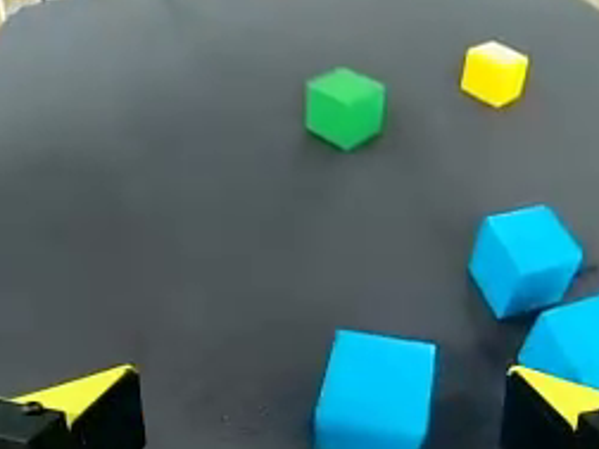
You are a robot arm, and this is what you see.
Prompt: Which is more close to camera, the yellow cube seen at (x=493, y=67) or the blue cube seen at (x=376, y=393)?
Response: the blue cube

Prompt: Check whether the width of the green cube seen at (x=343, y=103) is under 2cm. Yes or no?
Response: no

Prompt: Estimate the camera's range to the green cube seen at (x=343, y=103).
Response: 25.3cm

